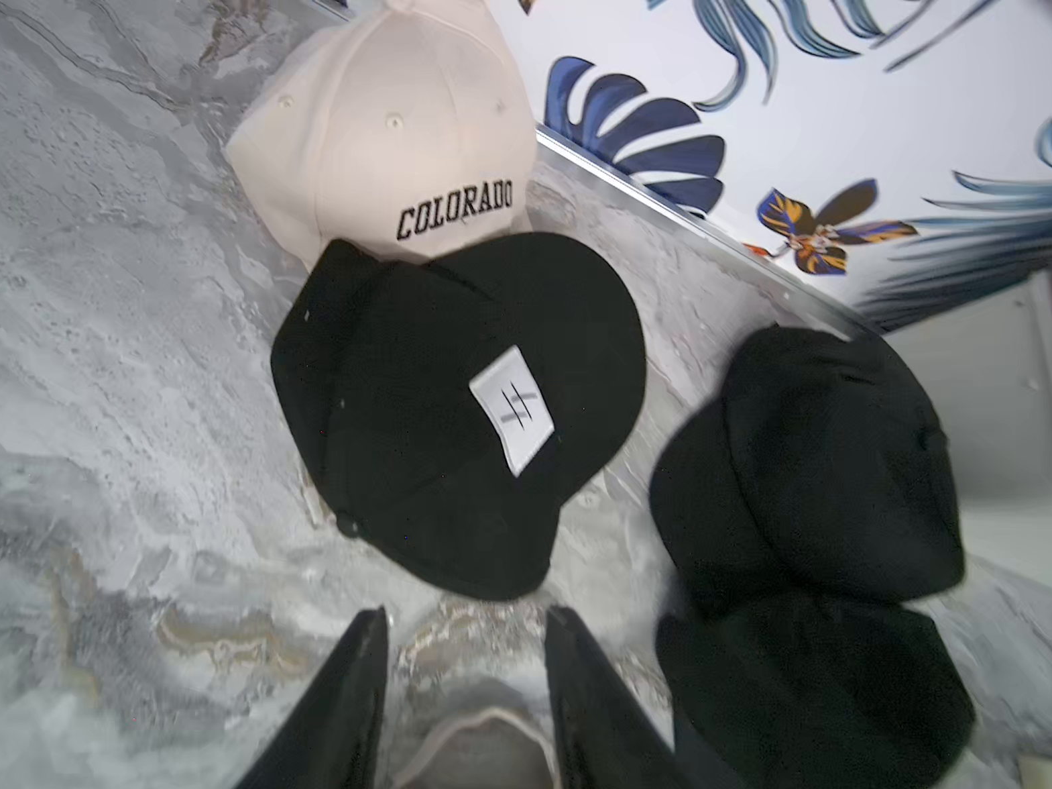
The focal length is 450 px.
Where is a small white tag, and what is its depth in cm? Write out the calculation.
Pixel: (503, 387)
Edges: (492, 364), (536, 452)
Apparent size = √((536 - 492)² + (452 - 364)²) = 98 px
Actual size ≈ 4.9 cm
Depth = focal length · actual size / apparent size = 450 · 4.9 / 98 = 22.5 cm
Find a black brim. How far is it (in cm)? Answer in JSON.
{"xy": [731, 568], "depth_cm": 32.1}
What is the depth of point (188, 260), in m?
0.268
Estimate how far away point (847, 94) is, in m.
0.327
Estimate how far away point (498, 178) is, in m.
0.268
